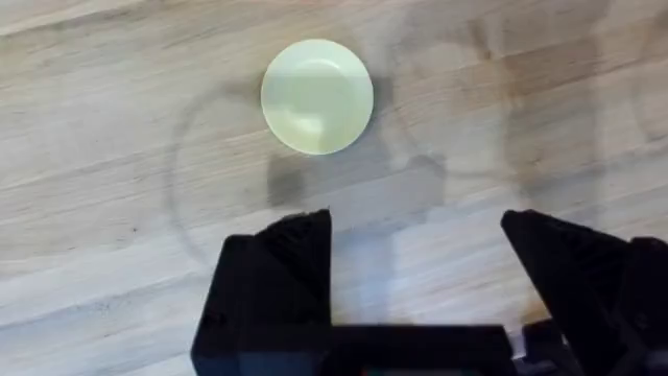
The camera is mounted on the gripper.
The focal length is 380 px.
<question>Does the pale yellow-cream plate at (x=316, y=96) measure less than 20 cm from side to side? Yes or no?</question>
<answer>Yes.</answer>
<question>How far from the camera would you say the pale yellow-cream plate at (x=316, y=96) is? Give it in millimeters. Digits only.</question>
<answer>393</answer>
